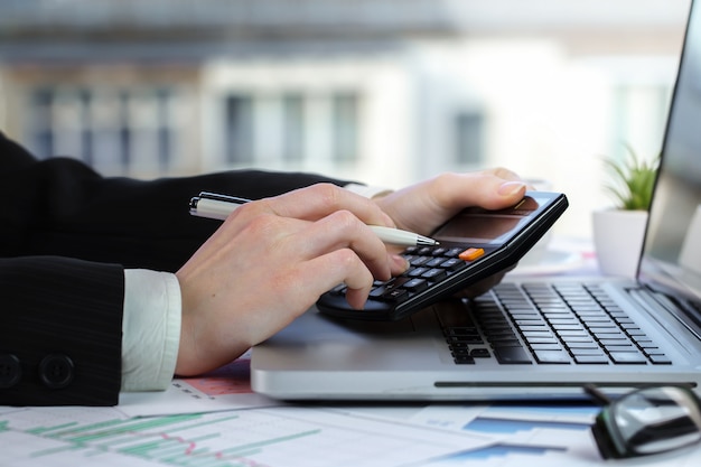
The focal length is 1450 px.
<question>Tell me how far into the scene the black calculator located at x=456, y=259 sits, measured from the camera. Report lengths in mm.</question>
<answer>812 millimeters</answer>
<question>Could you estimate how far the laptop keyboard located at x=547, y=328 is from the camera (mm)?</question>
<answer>808 millimeters</answer>
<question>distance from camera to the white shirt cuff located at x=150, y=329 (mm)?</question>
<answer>766 millimeters</answer>
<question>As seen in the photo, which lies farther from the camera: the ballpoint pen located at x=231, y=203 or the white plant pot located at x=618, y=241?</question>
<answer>the white plant pot</answer>
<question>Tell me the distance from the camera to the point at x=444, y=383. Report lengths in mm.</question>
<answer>720 millimeters</answer>
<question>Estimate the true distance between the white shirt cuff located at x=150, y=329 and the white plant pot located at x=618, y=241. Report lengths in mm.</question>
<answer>477 millimeters</answer>
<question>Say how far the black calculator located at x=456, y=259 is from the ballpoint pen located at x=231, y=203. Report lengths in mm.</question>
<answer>152 millimeters</answer>
